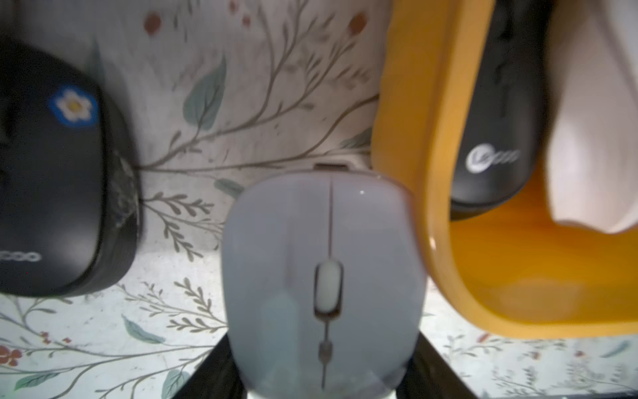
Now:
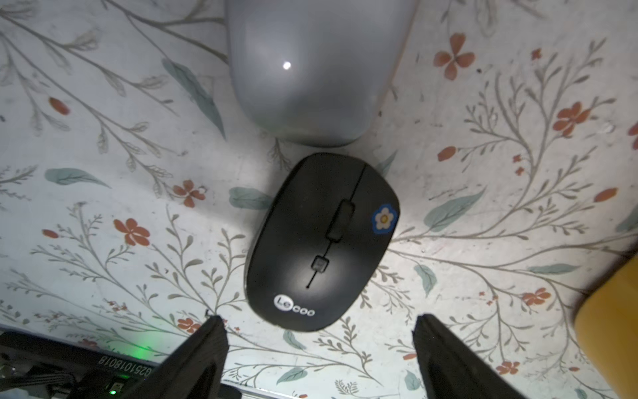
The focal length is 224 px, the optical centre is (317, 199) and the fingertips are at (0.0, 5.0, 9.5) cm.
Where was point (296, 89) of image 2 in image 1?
out of view
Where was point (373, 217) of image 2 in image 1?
[53, 104]
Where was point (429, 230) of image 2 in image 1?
[200, 130]
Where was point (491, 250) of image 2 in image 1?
[284, 134]
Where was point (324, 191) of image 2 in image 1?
out of view
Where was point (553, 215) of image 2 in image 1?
[320, 67]
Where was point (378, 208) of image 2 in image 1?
[56, 91]
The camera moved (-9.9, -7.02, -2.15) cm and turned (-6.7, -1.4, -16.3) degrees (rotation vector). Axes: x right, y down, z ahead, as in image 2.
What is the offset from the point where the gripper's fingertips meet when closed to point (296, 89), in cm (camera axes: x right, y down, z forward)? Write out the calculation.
Same point in image 1: out of view, so can't triangulate
Estimated depth ≈ 7.8 cm
Right of the camera ≈ -0.7 cm
Down from the camera ≈ -3.6 cm
Offset = (right, down, depth) − fingertips = (-0.7, -3.6, 7.8) − (0.0, 5.0, 9.5) = (-0.7, -8.6, -1.7) cm
Between the fingers? no
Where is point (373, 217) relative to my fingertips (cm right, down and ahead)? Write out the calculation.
Same point in image 1: (53, 104)
Lens distortion: small
With the camera's turn undone = (53, 104) rotated by (6.7, 1.4, 16.3) degrees = (88, -1)
Shift in x = 88 − 373 = -285 px
Pixels from centre = 88 − 317 = -229 px
Depth = (focal length × move right − pixels from centre × move ahead) / shift = (224 × (-9.9) − (-229) × (-2.15)) / (-285) = (-2217.6 − 492.35) / (-285) = -2709.95 / (-285) = 9.5 cm
Right of the camera = (x − centre x) × depth / focal length = (373 − 317) × 9.5 / 224 = 2.4 cm
Down from the camera = (y − centre y) × depth / focal length = (217 − 199) × 9.5 / 224 = 0.8 cm
Offset = (right, down, depth) − fingertips = (2.4, 0.8, 9.5) − (0.0, 5.0, 9.5) = (2.4, -4.2, 0.0) cm
Between the fingers? no
